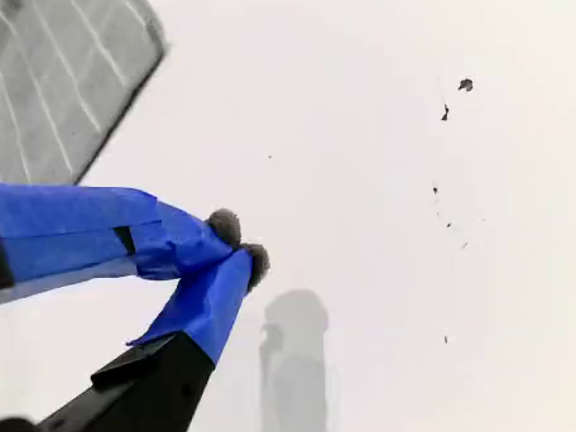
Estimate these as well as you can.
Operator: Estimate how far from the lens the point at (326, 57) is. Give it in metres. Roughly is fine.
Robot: 0.19 m.
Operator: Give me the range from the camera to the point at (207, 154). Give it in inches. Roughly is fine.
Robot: 8 in.
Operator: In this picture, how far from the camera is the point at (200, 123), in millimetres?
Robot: 226 mm.
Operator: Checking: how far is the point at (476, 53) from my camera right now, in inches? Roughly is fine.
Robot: 6 in.
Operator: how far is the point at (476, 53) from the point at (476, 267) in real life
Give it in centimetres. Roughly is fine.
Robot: 6 cm.
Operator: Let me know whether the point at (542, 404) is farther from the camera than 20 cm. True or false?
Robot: False.
